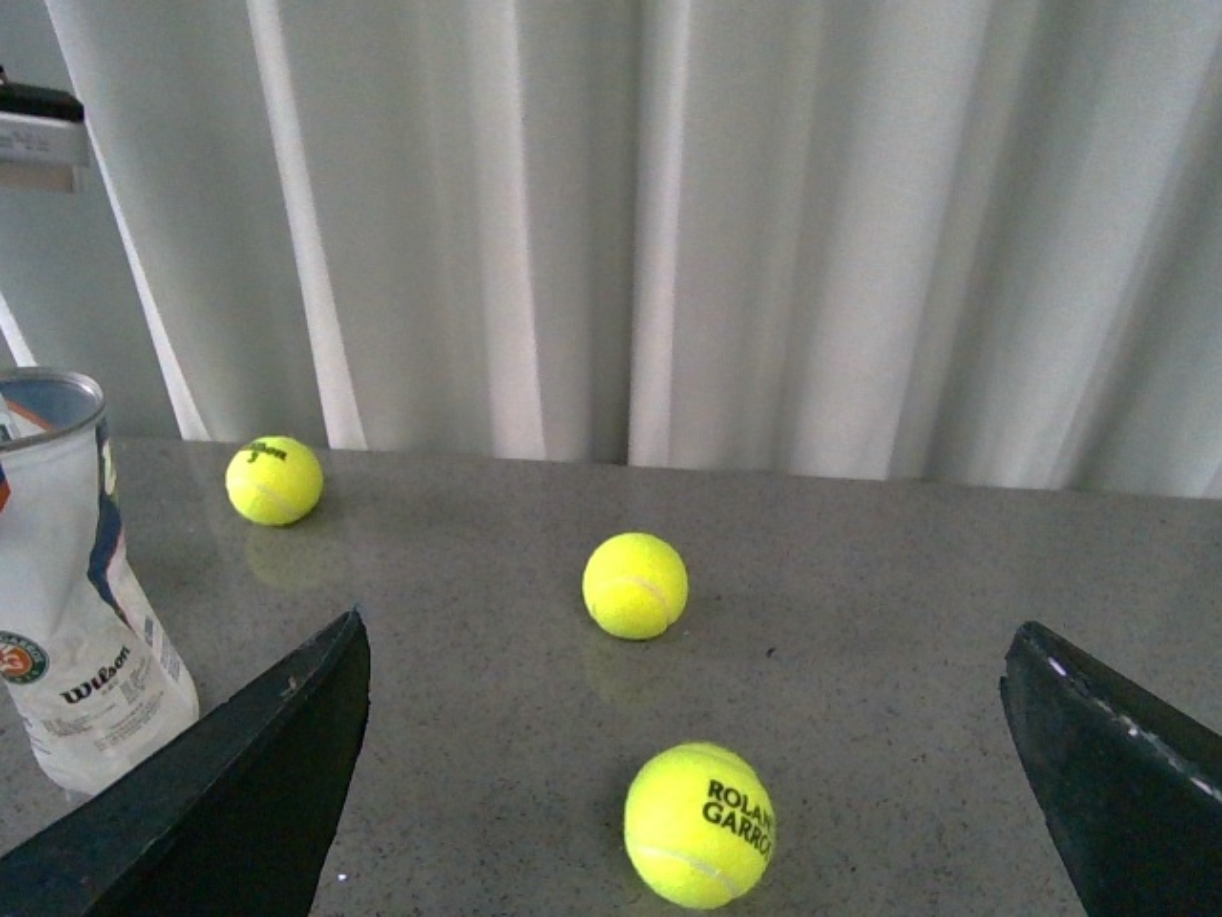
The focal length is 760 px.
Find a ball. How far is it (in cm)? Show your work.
Position in the image: (697, 810)
Edge pixels: (632, 859), (767, 791)
Apparent span = √((767 − 632)² + (859 − 791)²) = 151 px
Physical span ≈ 6.6 cm
Distance from the camera = focal length × physical span ÷ apparent span = 760 × 6.6 ÷ 151 = 33.2 cm
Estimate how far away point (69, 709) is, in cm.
33.3
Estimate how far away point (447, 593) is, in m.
0.538
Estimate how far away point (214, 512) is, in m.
0.621
